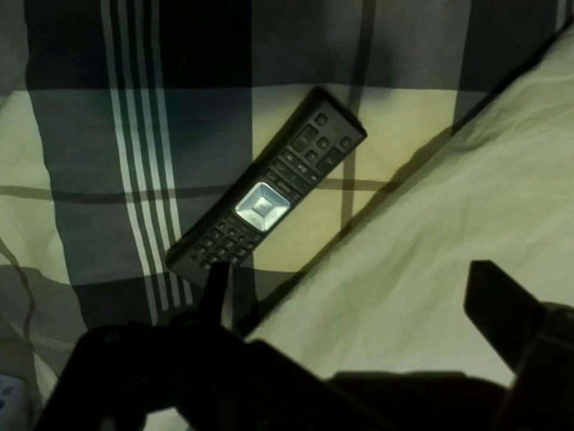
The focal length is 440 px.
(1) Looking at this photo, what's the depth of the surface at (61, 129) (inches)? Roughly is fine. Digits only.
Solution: 12
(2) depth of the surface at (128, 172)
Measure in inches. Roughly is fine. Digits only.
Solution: 13
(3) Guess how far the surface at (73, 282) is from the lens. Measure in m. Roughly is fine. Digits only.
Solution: 0.36
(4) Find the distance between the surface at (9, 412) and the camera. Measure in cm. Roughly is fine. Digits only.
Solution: 121
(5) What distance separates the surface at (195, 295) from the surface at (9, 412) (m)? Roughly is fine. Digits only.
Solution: 1.20
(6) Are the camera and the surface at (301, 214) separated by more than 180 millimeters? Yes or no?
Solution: yes
